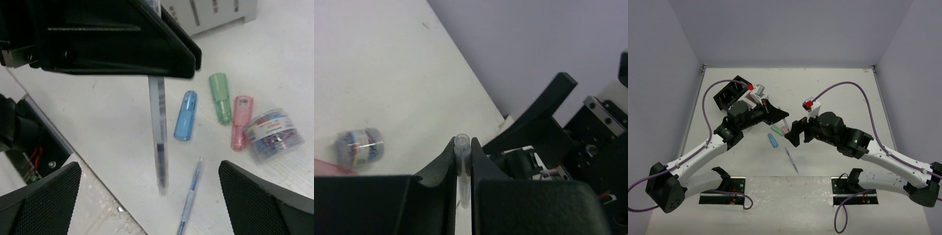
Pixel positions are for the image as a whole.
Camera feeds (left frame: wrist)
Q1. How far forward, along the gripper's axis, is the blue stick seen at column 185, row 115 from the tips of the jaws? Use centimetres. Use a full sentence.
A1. The blue stick seen at column 185, row 115 lies ahead of the gripper tips, along the gripper axis, by 19.0 centimetres.

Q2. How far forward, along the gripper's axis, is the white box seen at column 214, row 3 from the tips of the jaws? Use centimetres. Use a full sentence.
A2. The white box seen at column 214, row 3 lies ahead of the gripper tips, along the gripper axis, by 29.4 centimetres.

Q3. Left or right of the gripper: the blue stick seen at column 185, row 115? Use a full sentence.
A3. To grasp the blue stick seen at column 185, row 115, the jaws have to slide right.

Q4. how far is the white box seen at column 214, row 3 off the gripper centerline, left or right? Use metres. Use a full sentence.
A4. Relative to the jaws, the side-to-side position of the white box seen at column 214, row 3 is 0.094 metres to the right.

